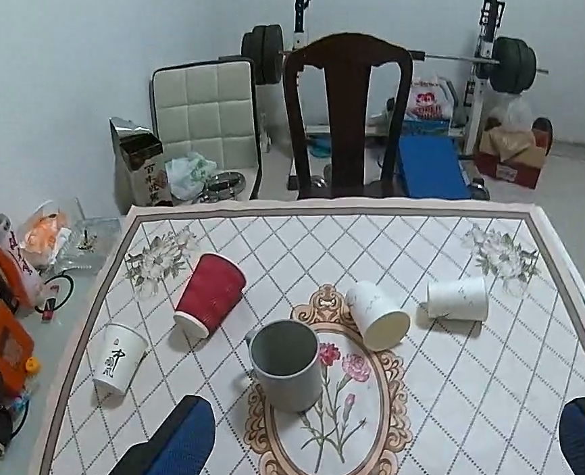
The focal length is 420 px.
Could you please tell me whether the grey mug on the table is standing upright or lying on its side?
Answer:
The grey mug is standing upright.
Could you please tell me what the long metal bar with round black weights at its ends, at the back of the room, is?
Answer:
It is a barbell.
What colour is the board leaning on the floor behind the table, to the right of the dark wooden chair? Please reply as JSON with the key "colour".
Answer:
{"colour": "blue"}
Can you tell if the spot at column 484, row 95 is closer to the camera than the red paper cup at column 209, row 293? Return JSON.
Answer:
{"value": false}
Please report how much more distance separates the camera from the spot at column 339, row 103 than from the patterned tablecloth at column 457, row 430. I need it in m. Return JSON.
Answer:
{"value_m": 0.89}
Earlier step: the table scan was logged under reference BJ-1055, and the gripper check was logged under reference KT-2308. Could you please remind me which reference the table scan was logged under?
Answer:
The table scan was logged under reference BJ-1055.
